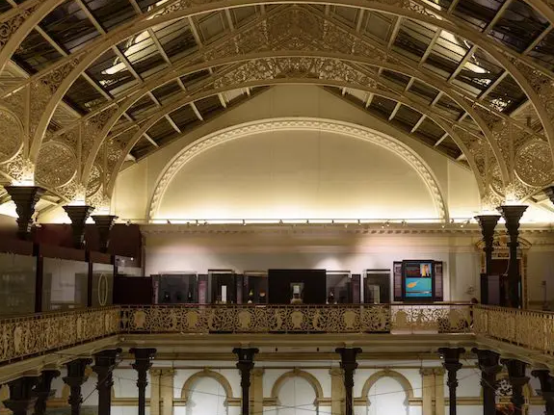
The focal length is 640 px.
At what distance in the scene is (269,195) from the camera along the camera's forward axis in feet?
75.4

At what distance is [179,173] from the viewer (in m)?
23.2

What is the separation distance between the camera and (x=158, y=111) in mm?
19205

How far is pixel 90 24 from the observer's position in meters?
13.5

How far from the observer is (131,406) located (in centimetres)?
2295

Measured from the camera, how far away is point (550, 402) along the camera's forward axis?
518 inches

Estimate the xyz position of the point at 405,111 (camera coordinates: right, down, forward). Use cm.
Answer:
(431, -323, 2159)

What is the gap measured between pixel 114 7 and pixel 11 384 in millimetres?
7797

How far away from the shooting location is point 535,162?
1574 cm

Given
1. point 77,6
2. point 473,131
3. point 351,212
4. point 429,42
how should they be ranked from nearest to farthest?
1. point 77,6
2. point 429,42
3. point 473,131
4. point 351,212

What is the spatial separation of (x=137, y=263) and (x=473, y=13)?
14.0 meters

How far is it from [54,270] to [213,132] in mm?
9753

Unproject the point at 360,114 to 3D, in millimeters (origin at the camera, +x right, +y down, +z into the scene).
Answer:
(2999, -3330, 23007)

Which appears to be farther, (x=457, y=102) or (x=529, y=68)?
(x=457, y=102)

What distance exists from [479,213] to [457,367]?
16.7ft

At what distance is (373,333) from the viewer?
16579mm

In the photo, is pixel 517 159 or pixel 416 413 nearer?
pixel 517 159

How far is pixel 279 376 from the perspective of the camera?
23102 millimetres

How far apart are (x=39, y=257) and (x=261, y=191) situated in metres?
10.4

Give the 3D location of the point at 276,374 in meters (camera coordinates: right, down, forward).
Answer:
(-0.03, 6.08, 23.15)

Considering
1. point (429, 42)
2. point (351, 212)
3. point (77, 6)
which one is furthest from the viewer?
point (351, 212)

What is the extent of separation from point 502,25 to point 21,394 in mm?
12004

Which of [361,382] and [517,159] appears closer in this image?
[517,159]
